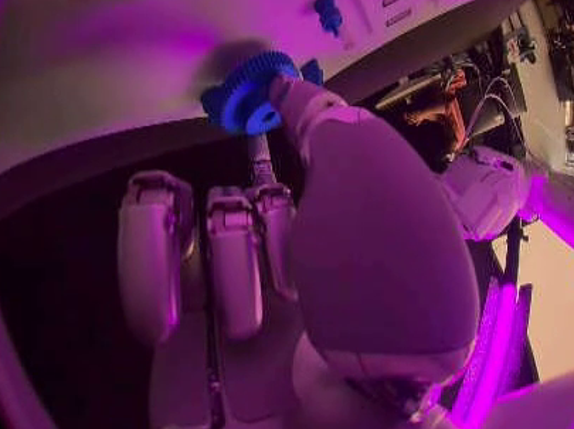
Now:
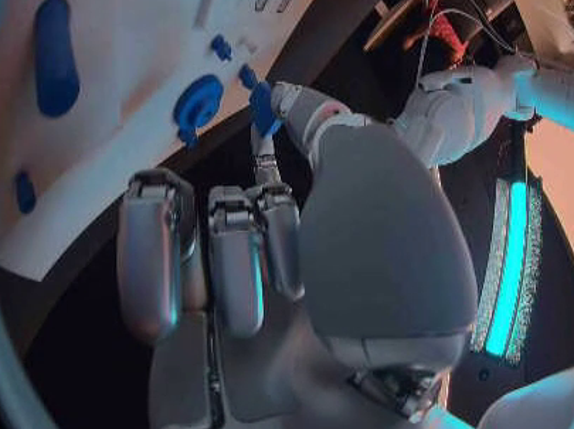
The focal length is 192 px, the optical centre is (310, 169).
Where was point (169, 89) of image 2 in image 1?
[251, 10]
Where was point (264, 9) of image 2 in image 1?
[387, 7]
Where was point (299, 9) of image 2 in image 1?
[391, 34]
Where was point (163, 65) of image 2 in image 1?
out of view
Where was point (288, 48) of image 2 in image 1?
[350, 70]
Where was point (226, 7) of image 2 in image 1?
out of view
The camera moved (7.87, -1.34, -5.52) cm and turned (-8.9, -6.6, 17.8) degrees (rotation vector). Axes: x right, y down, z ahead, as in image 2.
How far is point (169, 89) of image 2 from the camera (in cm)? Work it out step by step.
Match in image 1: (251, 10)
Lens distortion: too large to triangulate
Depth ≈ 13.4 cm
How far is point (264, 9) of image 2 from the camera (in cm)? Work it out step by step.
Match in image 1: (387, 7)
Lens distortion: too large to triangulate
Depth ≈ 15.3 cm
